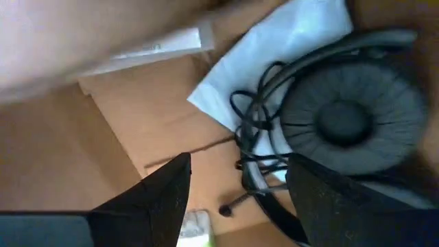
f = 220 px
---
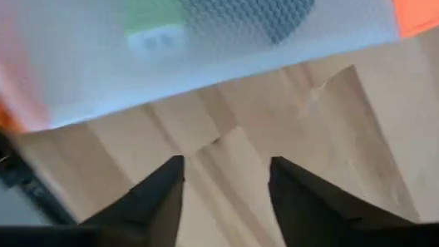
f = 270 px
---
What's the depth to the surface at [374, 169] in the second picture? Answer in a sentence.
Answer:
By my estimate, the surface at [374, 169] in the second picture is 8.5 in from the camera.
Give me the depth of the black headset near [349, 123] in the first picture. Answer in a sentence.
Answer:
From the lens, the black headset near [349, 123] in the first picture is about 7.4 in away.
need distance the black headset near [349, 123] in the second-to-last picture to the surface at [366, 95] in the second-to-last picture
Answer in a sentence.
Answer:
The distance separating the black headset near [349, 123] in the second-to-last picture and the surface at [366, 95] in the second-to-last picture is roughly 1.0 in.
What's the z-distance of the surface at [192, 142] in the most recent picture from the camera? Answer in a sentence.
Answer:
The image puts the surface at [192, 142] in the most recent picture at a depth of 7.4 in.
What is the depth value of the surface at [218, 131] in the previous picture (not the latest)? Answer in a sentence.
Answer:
The camera is separated from the surface at [218, 131] in the previous picture (not the latest) by 7.9 in.
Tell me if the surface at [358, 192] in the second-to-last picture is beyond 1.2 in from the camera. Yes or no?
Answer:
Yes.
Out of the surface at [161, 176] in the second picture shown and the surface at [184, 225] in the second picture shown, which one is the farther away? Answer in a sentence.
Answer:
Comparing the surface at [161, 176] in the second picture shown with the surface at [184, 225] in the second picture shown, the object at greater depth is the surface at [184, 225] in the second picture shown.
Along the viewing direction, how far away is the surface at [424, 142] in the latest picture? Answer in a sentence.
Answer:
The surface at [424, 142] in the latest picture has a depth from the camera of 8.4 in.
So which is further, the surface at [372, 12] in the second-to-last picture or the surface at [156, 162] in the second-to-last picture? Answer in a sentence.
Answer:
Out of the surface at [372, 12] in the second-to-last picture and the surface at [156, 162] in the second-to-last picture, the one further from the camera is the surface at [156, 162] in the second-to-last picture.
